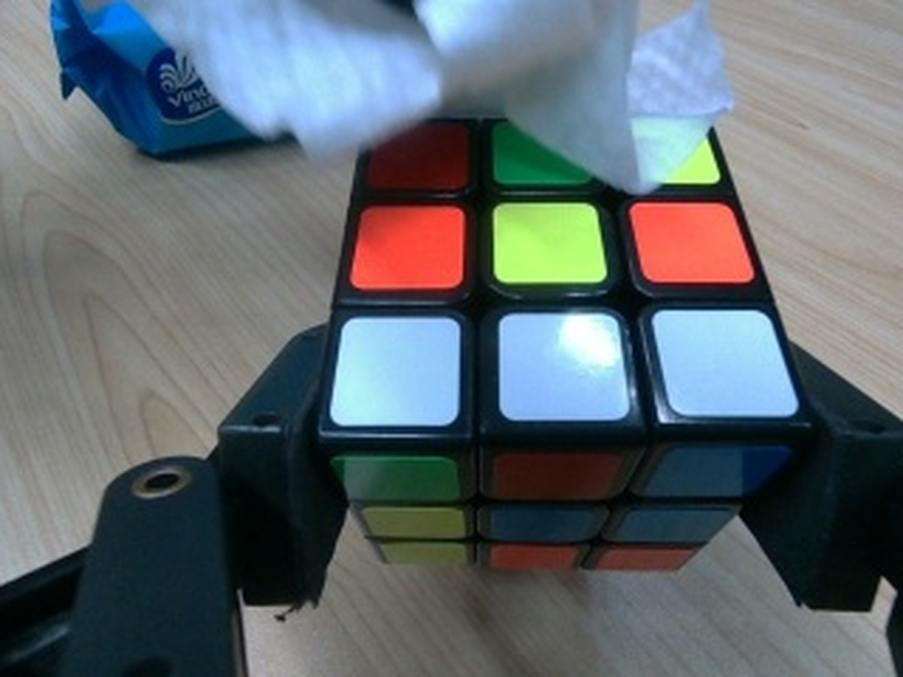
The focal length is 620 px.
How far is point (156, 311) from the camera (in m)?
0.195
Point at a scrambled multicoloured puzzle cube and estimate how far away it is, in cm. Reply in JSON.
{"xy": [562, 404], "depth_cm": 6.4}
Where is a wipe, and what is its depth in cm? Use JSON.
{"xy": [331, 71], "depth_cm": 6.4}
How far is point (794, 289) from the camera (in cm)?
20.8
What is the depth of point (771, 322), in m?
0.069
